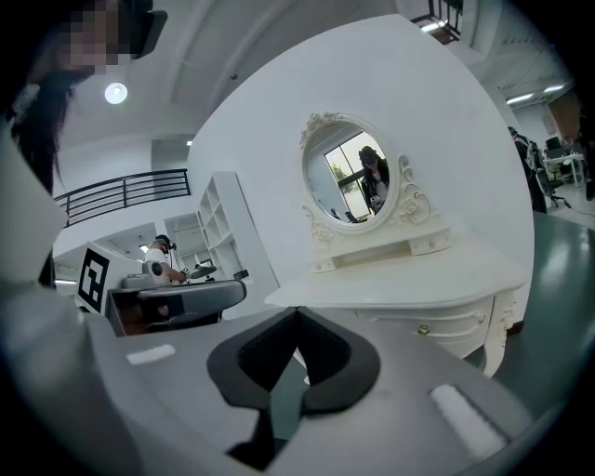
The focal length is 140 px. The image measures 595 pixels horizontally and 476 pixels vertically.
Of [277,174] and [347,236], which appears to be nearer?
[347,236]

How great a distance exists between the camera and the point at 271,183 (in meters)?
1.03

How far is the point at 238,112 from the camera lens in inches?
42.00

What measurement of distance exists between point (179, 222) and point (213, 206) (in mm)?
2437

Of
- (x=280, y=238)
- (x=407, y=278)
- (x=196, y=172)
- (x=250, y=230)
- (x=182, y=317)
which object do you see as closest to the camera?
(x=182, y=317)

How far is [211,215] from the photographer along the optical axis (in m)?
1.44

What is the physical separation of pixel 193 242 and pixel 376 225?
3.94 meters

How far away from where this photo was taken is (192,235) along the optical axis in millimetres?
3140

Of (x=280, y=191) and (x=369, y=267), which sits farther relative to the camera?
(x=280, y=191)

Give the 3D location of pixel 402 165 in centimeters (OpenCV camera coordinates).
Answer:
(45.9, -31.3, 49.5)

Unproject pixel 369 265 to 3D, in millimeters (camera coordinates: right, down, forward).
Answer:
(336, 133, 608)

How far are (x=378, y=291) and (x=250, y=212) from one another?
1.23 m

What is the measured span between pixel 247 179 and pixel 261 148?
33.6 centimetres

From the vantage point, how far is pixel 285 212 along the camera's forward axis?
1.01 metres

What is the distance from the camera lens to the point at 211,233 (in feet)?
5.14

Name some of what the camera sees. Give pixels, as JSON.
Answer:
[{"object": "oval mirror", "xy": [359, 181]}, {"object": "drawer", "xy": [443, 323]}]

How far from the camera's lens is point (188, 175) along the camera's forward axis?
2.69 metres

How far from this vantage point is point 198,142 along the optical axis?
1911mm
